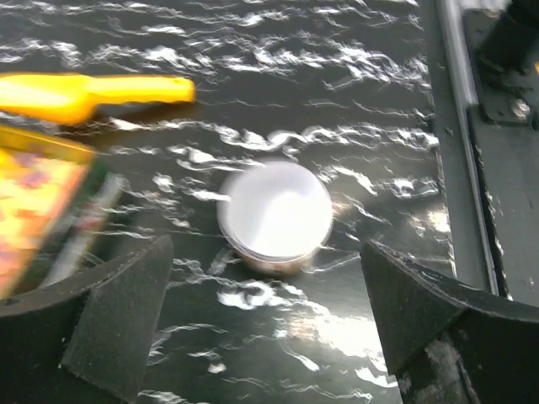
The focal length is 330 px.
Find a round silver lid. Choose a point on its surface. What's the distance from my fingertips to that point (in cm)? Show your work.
Where the fingertips would meet: at (266, 247), depth: about 14.9 cm
Round silver lid: at (275, 214), depth: about 25.2 cm
Ahead = object depth - fingertip depth = 25.2 - 14.9 = 10.3 cm
Right of the fingertips: about 0.6 cm
Down from the fingertips: about -1.2 cm
Distance = sqrt(ahead^2 + right^2 + down^2) = sqrt(10.3^2 + 0.6^2 + (-1.2)^2) = 10.4 cm
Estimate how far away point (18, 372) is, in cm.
6.1
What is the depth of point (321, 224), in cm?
24.8
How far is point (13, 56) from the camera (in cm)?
46.0
